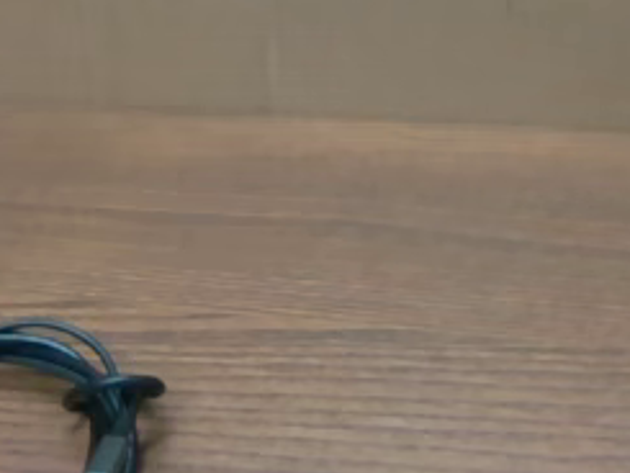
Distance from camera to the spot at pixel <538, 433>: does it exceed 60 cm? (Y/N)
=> N
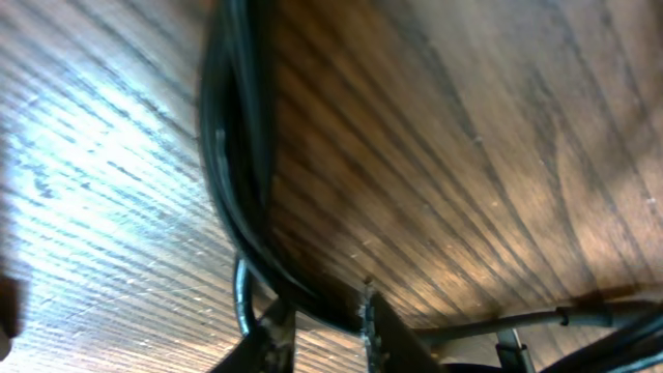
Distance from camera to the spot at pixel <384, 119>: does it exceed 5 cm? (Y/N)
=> Y
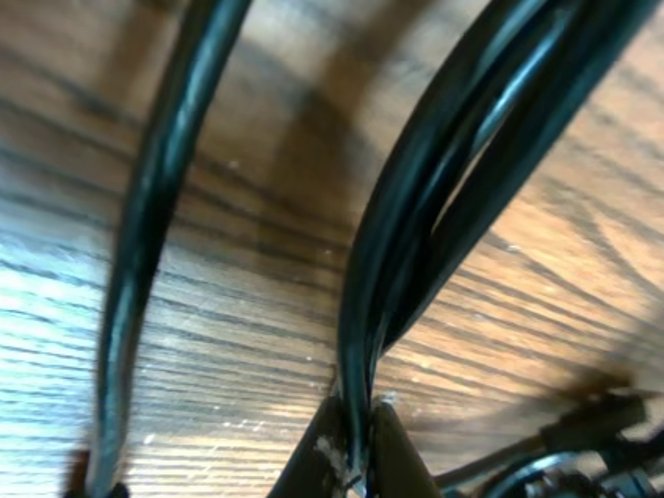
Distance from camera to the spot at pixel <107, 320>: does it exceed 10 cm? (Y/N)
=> N
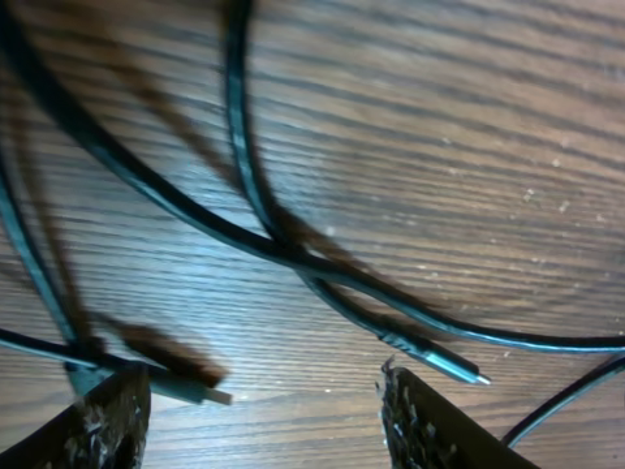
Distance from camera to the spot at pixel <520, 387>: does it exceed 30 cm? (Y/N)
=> N
